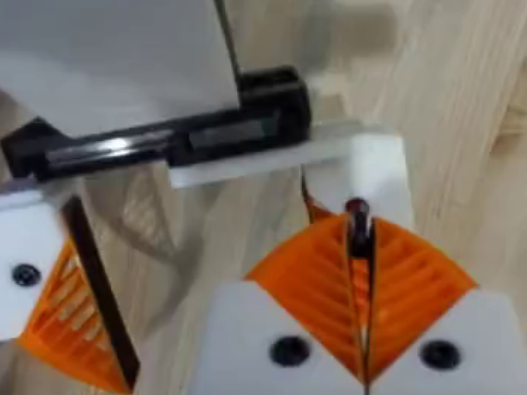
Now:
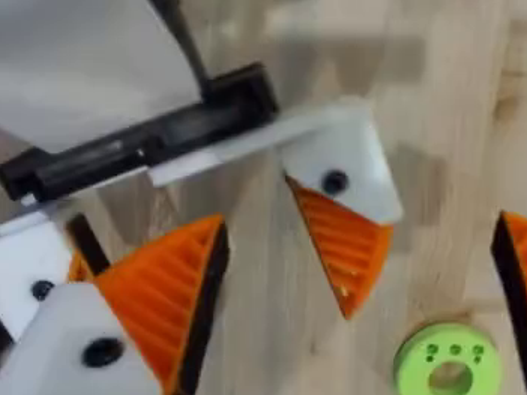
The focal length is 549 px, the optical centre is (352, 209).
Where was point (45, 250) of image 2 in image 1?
[34, 232]
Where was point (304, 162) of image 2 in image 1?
[327, 185]
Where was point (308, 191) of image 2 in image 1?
[321, 208]
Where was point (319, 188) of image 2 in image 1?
[339, 212]
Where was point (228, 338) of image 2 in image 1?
[186, 332]
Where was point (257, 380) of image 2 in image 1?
hidden
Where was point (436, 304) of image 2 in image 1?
hidden
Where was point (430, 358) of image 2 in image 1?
hidden
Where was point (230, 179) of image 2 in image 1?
hidden
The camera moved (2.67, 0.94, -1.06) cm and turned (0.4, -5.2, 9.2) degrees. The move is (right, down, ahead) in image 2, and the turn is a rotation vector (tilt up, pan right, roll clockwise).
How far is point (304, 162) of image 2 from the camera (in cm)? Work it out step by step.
In image 1: (327, 185)
Lens distortion: small
Without the rotation = (327, 185) rotated by (-0.4, 5.2, -9.2) degrees = (373, 189)
Disparity in x = 373 − 304 = 69 px
Pixels from centre = 373 − 352 = 21 px
Depth = (focal length × move right − pixels from centre × move ahead) ÷ disparity = (549 × 2.67 − 21 × (-1.06)) ÷ 69 = (1465.83 − (-22.26)) ÷ 69 = 1488.09 ÷ 69 = 21.6 cm
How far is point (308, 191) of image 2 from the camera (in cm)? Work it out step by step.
In image 1: (321, 208)
Lens distortion: small
Without the rotation = (321, 208) rotated by (-0.4, 5.2, -9.2) degrees = (371, 213)
Disparity in x = 371 − 308 = 63 px
Pixels from centre = 371 − 352 = 19 px
Depth = (focal length × move right − pixels from centre × move ahead) ÷ disparity = (549 × 2.67 − 19 × (-1.06)) ÷ 63 = (1465.83 − (-20.14)) ÷ 63 = 1485.97 ÷ 63 = 23.6 cm
